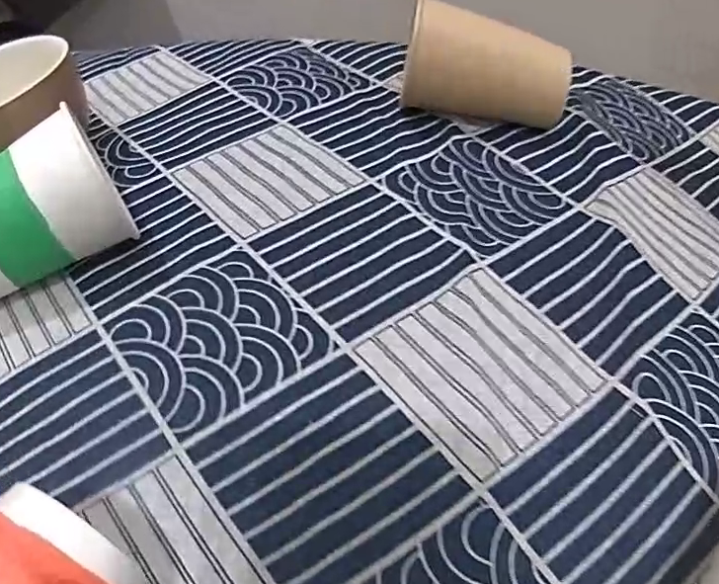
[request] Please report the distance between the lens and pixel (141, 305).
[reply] Its depth is about 0.250 m.
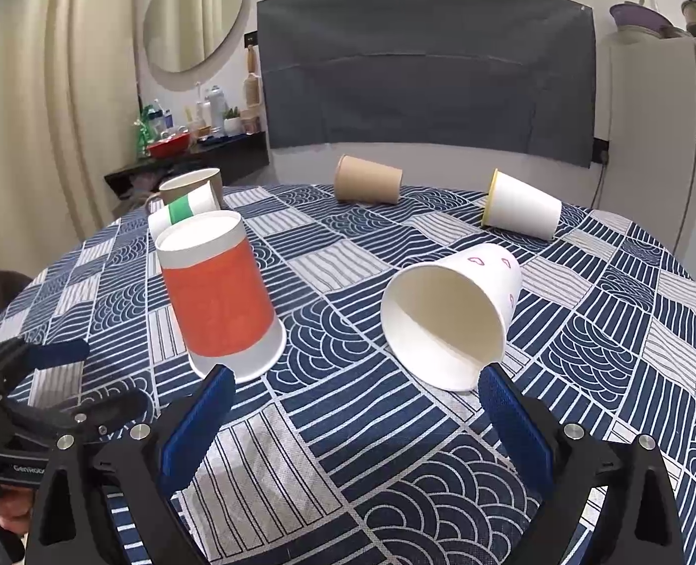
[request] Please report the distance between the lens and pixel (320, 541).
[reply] Its depth is about 0.097 m.
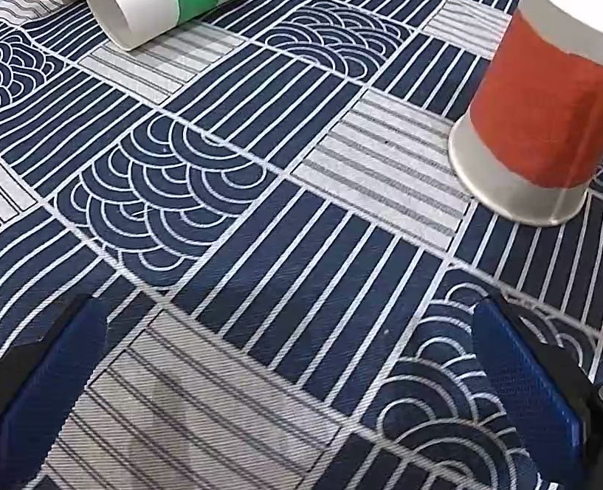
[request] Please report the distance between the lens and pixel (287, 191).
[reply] Its depth is about 0.186 m.
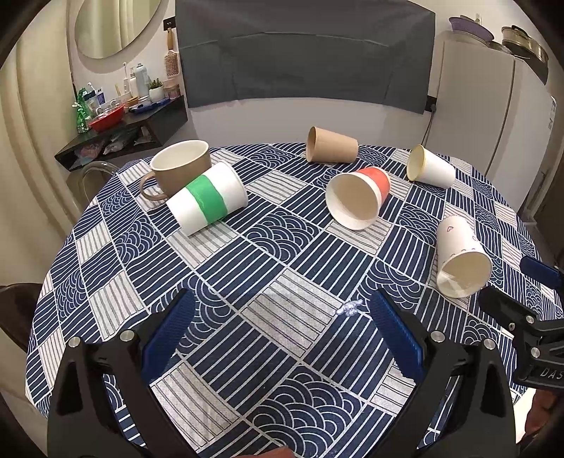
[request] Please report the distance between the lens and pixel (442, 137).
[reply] Its depth is about 0.797 m.
